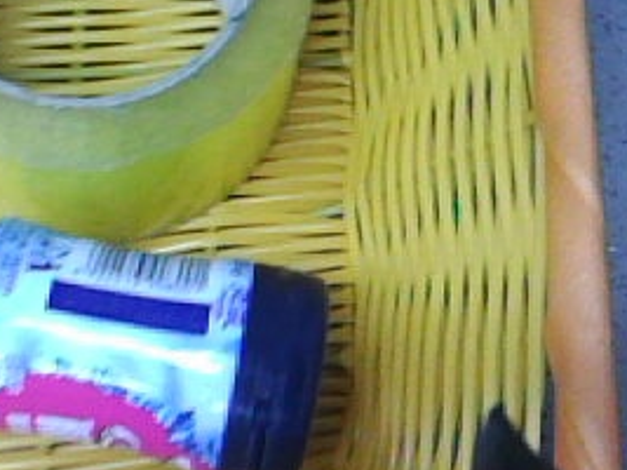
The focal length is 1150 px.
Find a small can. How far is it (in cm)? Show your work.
Position in the image: (186, 360)
Opposite edges: (118, 445), (156, 254)
Size in the image = √((156 − 118)² + (445 − 254)²) = 195 px
True size ≈ 4.2 cm
Distance = focal length × true size / size in the image = 1150 × 4.2 / 195 = 24.8 cm
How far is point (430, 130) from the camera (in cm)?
28.0
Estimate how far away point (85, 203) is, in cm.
26.5
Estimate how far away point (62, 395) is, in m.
0.241
